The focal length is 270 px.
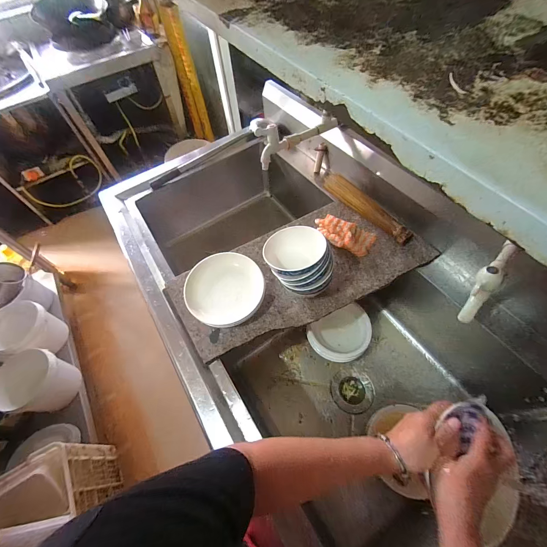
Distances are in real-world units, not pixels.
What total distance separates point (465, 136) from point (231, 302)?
47.9cm

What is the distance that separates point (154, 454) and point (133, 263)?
0.817 m

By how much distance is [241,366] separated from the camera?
77.0 centimetres

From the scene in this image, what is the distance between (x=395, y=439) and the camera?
0.375 m

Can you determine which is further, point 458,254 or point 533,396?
point 458,254

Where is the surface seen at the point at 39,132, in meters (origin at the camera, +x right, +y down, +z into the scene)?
(-1.391, -0.839, 1.585)

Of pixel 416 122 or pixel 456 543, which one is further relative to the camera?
pixel 456 543

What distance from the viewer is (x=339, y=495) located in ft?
2.106

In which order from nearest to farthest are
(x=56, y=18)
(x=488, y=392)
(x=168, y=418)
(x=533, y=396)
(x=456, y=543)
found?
(x=456, y=543), (x=533, y=396), (x=488, y=392), (x=168, y=418), (x=56, y=18)

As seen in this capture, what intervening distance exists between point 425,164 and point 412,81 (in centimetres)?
8.9

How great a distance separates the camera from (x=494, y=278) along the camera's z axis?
1.261ft

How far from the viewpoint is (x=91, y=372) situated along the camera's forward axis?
125.2 cm

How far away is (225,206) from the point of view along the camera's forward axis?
133.7 centimetres

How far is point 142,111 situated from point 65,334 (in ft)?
4.334

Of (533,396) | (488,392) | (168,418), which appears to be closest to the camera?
(533,396)

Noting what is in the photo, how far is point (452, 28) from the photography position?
0.273 m

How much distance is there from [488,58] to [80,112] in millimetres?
1809

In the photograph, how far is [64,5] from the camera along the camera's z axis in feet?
4.571

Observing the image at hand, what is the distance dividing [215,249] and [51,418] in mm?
938

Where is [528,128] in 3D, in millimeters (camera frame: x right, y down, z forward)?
(183, -104, 200)

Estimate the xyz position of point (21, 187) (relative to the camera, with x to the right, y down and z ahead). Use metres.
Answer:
(-1.469, -0.499, 1.553)

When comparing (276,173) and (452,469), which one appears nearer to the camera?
(452,469)

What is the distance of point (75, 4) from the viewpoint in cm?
140.1
